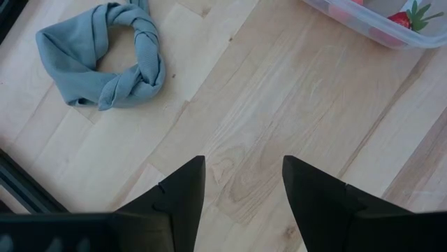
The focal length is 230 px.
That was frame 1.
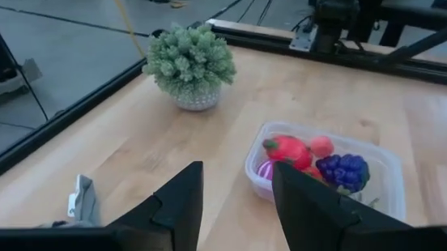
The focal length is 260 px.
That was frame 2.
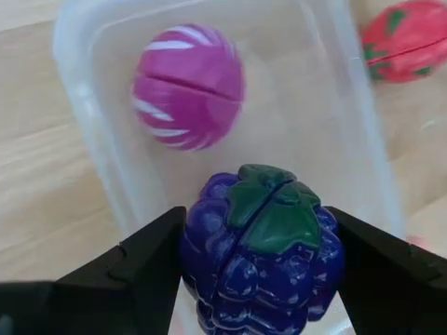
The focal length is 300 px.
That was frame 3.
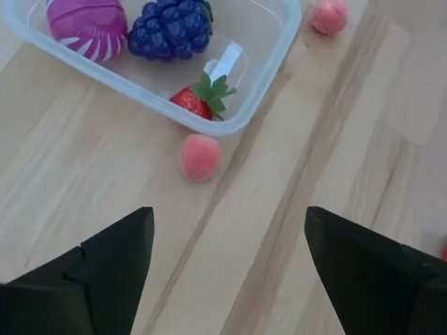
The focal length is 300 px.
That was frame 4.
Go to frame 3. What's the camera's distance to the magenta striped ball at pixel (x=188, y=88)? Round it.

0.12 m

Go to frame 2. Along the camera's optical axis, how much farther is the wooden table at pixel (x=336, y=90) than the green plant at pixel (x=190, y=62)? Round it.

0.14 m

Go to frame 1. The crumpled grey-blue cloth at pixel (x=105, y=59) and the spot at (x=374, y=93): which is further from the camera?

the crumpled grey-blue cloth at pixel (x=105, y=59)

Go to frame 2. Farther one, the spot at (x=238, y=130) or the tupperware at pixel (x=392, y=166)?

the spot at (x=238, y=130)

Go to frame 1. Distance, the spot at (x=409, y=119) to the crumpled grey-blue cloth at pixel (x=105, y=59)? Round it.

0.37 m

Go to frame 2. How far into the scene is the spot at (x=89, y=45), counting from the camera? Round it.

2.64 m

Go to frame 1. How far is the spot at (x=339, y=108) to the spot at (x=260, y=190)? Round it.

0.13 m

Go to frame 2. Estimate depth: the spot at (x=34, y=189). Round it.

0.34 m

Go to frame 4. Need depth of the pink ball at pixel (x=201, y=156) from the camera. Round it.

0.20 m

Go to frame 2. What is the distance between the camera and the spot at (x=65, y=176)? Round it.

0.36 m

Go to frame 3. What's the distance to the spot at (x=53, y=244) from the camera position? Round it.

0.15 m

